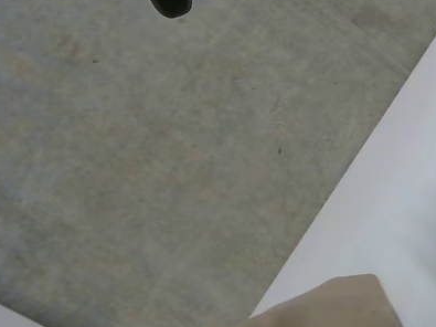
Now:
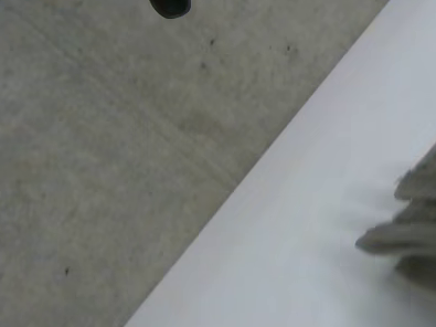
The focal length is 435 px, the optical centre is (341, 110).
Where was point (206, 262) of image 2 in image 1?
[403, 131]
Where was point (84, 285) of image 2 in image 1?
[294, 162]
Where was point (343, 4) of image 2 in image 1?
out of view
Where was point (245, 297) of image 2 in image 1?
out of view
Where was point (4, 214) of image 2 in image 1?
[229, 105]
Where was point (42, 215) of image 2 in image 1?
[255, 105]
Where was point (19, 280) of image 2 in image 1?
[247, 157]
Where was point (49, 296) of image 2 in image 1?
[269, 171]
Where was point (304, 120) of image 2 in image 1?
out of view
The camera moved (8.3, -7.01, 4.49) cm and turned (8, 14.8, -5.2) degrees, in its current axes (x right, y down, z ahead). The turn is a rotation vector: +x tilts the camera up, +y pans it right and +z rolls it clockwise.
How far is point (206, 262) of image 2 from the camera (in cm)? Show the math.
In image 1: (403, 131)
Lens distortion: small
With the camera's turn undone = (403, 131) rotated by (-8, -14.8, 5.2) degrees = (285, 193)
Shift in x = 285 - 206 = 79 px
Pixels from centre = 285 - 341 = -56 px
Depth = (focal length · move right - pixels from centre · move ahead) / shift = (435 · 8.3 - (-56) · 4.49) / 79 = (3610.5 - (-251.44)) / 79 = 3861.94 / 79 = 48.9 cm
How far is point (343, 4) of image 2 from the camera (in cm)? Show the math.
In image 1: out of view, so can't triangulate
Estimated depth ≈ 74.1 cm
